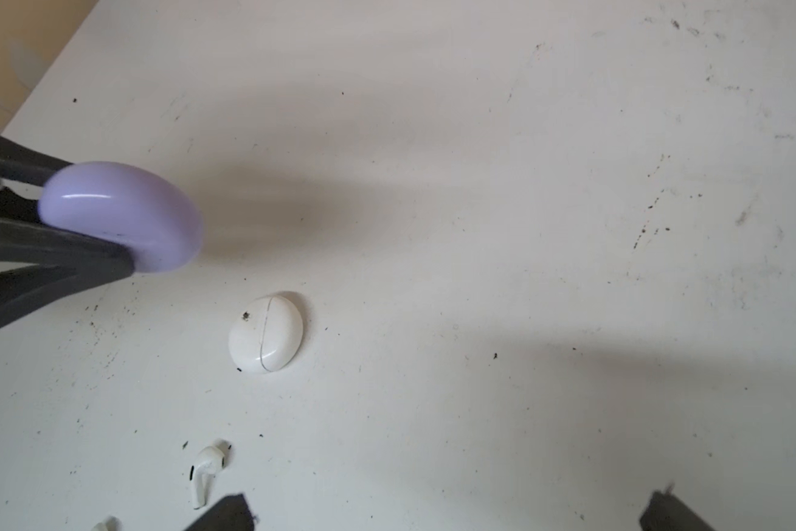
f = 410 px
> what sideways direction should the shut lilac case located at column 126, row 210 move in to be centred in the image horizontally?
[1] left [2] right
2
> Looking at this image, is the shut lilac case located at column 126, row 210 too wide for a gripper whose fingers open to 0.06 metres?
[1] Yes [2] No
2
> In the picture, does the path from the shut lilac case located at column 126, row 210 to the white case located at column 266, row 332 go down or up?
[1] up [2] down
2
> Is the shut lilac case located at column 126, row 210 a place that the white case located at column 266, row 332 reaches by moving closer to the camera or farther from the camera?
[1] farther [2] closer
2
